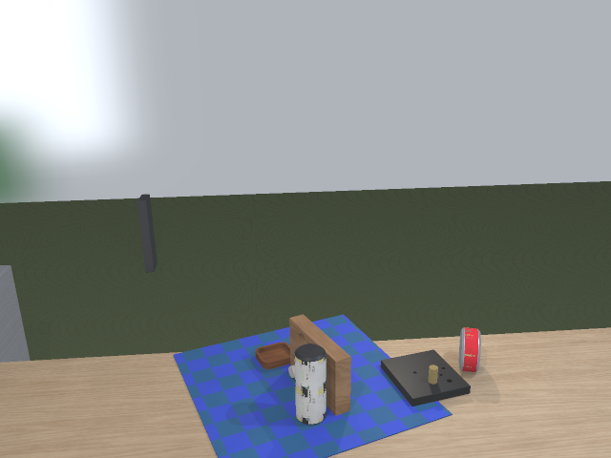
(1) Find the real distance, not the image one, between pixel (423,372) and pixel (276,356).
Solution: 30.0 cm
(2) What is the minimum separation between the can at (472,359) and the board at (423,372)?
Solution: 1.4 cm
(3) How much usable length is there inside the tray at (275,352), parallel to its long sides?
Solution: 6.3 cm
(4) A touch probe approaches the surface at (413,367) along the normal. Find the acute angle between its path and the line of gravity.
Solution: 1 deg
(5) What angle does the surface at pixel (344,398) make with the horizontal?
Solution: 90 deg
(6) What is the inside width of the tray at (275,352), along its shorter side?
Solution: 5.4 cm
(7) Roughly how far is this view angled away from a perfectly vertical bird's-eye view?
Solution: 70 deg
